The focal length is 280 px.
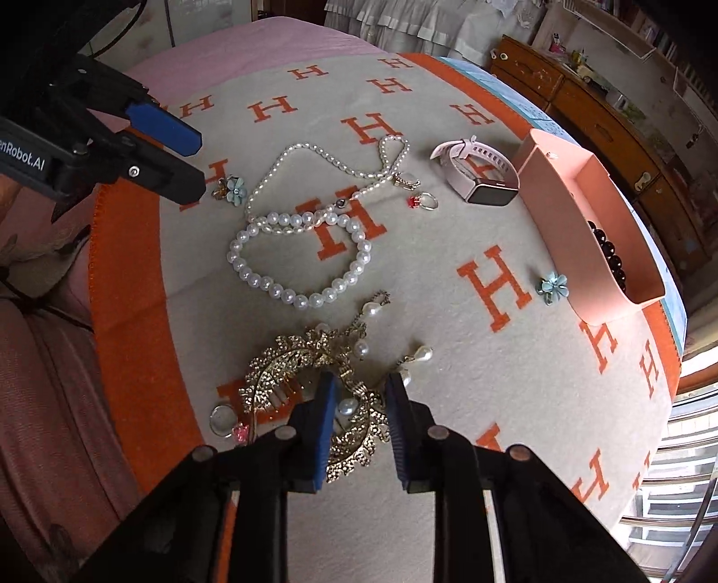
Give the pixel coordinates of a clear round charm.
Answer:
(223, 419)

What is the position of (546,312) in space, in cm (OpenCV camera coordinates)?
(12.7, 0.3, 15.7)

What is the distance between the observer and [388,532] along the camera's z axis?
103mm

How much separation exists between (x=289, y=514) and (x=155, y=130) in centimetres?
22.5

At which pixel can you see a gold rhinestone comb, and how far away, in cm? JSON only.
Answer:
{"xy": [287, 372], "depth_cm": 12.7}

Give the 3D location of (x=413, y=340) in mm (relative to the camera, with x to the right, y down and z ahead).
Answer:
(28, 16, 141)

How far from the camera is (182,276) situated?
14.0 cm

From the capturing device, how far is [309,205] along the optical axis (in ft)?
0.545

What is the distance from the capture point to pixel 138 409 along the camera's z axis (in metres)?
0.109

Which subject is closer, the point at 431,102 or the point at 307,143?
the point at 307,143

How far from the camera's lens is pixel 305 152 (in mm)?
186

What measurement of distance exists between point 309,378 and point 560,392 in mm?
156

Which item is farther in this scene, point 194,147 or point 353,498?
point 194,147

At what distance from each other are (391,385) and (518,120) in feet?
1.267

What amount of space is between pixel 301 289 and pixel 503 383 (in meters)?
0.125

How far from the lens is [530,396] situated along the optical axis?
13.5 cm

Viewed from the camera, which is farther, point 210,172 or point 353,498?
point 210,172

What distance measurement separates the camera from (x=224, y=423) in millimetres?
115

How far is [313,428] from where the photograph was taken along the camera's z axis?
8.3cm
